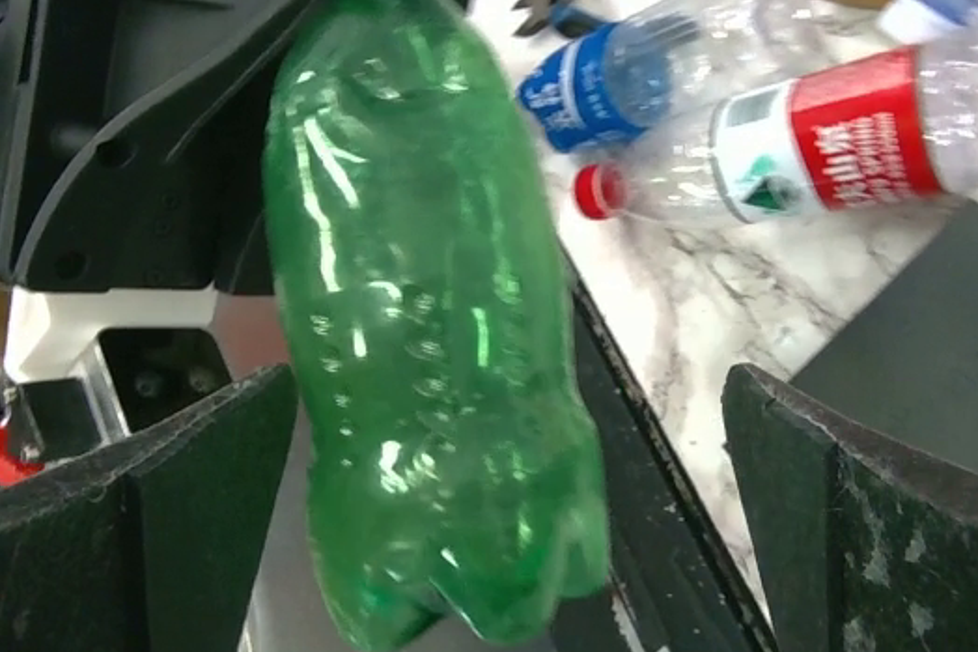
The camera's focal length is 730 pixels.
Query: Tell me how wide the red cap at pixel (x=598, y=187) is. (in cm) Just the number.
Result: 2.9
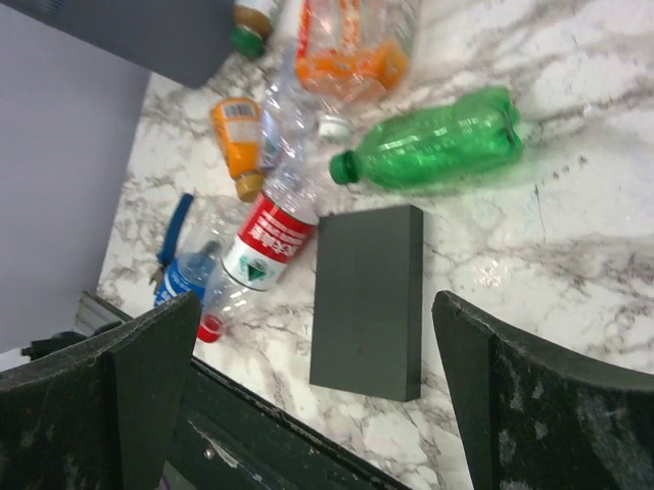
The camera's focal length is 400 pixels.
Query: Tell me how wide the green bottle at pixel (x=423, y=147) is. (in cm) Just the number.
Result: 5.6
